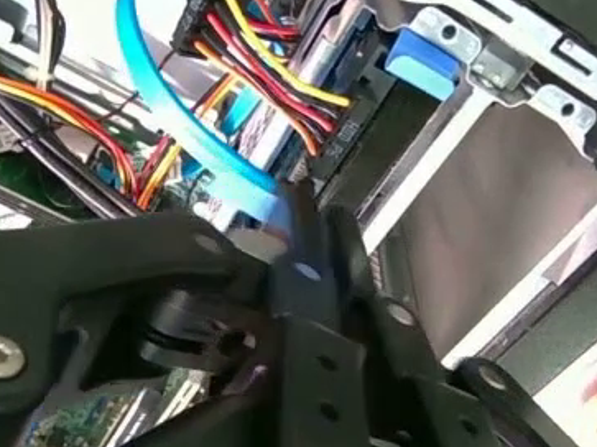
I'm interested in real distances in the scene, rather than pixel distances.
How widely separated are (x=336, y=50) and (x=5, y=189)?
19.8cm

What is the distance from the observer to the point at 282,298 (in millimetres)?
109

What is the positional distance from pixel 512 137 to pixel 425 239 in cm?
6.2

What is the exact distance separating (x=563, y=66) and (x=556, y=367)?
0.085 metres

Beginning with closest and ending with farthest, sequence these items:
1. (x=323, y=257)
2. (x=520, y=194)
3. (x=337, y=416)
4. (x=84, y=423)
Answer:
1. (x=337, y=416)
2. (x=323, y=257)
3. (x=520, y=194)
4. (x=84, y=423)

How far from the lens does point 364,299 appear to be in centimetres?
12.6

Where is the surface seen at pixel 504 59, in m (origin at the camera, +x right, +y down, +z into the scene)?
(0.048, -0.038, 0.159)

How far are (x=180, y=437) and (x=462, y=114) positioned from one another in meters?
0.120

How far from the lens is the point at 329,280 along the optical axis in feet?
0.408

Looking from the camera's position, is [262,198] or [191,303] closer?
[191,303]

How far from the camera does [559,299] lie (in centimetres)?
17.4

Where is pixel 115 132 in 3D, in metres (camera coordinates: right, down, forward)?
(-0.093, -0.046, 0.331)

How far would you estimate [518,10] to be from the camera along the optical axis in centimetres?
14.0

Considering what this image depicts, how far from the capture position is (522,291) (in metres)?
0.180

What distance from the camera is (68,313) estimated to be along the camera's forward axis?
0.085 meters

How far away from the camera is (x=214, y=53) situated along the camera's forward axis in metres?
0.166

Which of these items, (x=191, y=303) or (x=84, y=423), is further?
(x=84, y=423)

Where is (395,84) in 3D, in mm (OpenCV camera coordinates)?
(24, -35, 168)

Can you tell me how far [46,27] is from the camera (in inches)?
10.06

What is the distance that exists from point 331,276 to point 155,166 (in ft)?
0.535

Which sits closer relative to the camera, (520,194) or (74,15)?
(520,194)

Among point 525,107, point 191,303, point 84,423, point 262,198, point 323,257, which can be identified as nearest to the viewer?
point 191,303

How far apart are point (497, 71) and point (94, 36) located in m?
0.220
